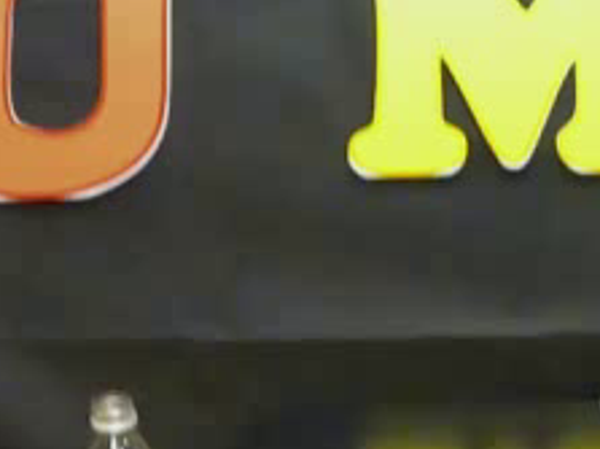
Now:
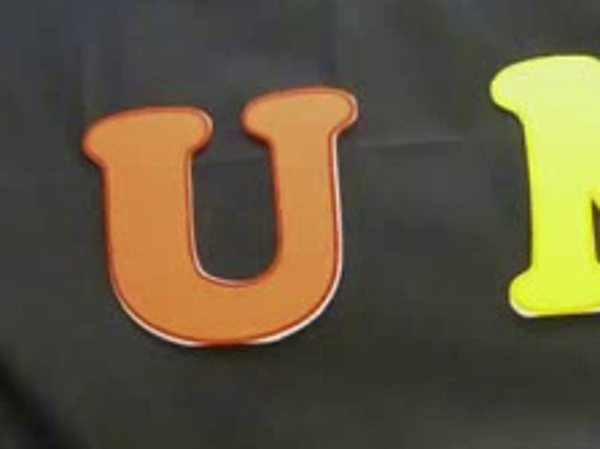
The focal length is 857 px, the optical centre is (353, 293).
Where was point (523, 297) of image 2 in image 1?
[362, 155]
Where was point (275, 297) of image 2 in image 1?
[94, 147]
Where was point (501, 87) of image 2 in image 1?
out of view
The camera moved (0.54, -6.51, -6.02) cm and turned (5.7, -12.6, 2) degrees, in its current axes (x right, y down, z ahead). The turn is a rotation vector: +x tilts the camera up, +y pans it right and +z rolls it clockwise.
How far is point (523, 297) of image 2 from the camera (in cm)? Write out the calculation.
Same point in image 1: (362, 155)
Lens distortion: too large to triangulate
Estimated depth: about 79.0 cm
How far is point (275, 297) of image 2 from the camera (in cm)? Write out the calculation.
Same point in image 1: (94, 147)
Lens distortion: too large to triangulate
Estimated depth: about 84.6 cm
